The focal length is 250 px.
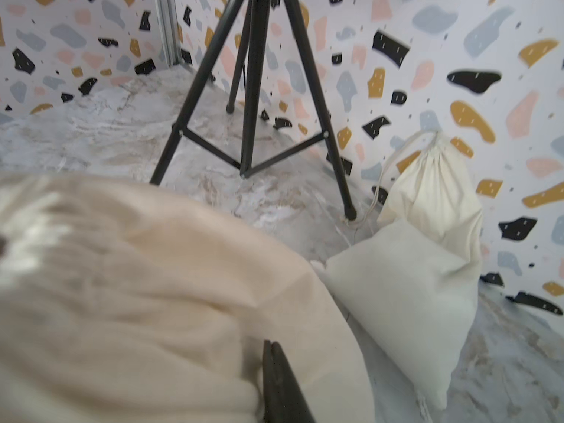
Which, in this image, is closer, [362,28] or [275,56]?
[362,28]

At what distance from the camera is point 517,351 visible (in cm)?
36.4

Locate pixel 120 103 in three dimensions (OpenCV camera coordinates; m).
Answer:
(-0.346, -0.215, 0.498)

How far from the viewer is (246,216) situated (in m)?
0.396

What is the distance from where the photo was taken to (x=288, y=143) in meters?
0.526

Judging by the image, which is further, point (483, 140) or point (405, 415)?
point (483, 140)

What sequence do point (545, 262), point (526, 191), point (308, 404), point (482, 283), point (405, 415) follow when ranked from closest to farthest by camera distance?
point (308, 404), point (405, 415), point (526, 191), point (545, 262), point (482, 283)

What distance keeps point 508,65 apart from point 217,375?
0.403 m

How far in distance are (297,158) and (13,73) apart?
0.583 metres

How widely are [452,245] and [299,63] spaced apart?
1.171 ft

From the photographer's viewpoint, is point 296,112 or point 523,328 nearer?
point 523,328

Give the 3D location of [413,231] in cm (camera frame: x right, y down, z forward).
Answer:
(15.1, 2.2, 31.0)

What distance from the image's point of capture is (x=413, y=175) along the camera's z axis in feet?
1.223

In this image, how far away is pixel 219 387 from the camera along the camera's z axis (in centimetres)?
7.7

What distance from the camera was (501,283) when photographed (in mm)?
423

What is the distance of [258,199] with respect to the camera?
421 millimetres

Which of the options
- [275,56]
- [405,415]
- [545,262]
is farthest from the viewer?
[275,56]

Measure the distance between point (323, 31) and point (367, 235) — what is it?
1.015ft

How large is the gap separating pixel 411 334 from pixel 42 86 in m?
0.776

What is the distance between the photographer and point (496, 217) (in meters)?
0.385

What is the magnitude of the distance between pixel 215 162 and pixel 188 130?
0.150 meters

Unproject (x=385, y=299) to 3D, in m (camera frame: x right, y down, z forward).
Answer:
(0.111, 0.091, 0.289)

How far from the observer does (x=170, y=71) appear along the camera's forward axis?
599mm
